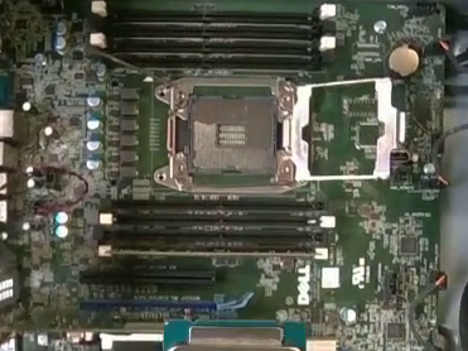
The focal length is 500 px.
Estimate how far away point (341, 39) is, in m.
0.34
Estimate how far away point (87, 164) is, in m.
0.33
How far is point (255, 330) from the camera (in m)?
0.17
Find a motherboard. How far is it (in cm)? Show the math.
Location: (228, 163)
Opposite edges: (18, 220), (438, 220)
Apparent size = 438 − 18 = 420 px
Real size ≈ 28.6 cm
Distance = focal length × real size / apparent size = 500 × 28.6 / 420 = 34.0 cm
